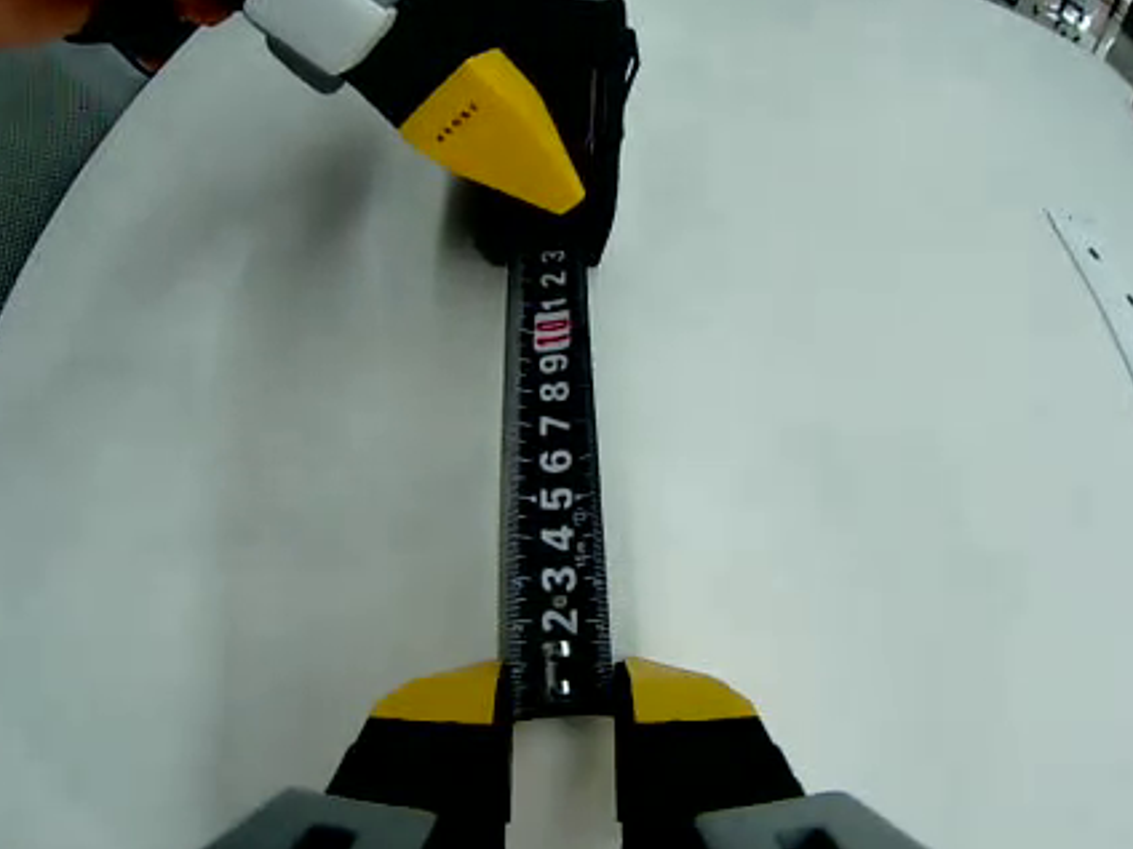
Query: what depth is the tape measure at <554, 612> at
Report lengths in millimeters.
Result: around 116 millimeters
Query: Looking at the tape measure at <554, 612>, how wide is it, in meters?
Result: around 0.023 meters
